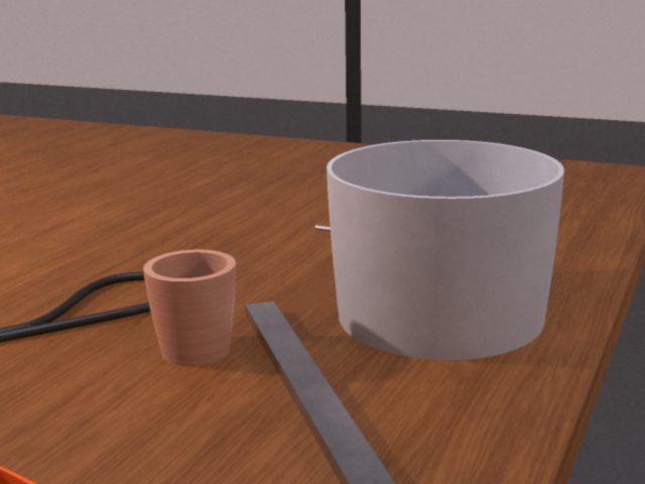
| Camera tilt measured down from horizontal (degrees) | 19 |
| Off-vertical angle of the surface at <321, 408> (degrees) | 90 |
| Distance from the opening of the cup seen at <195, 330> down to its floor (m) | 0.050 |
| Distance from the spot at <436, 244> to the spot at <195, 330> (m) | 0.142 |
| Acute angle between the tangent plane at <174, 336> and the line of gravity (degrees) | 8 |
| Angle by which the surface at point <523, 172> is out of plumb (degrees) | 2 |
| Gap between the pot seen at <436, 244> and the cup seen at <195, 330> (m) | 0.062 |
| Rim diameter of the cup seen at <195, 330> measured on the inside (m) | 0.043 |
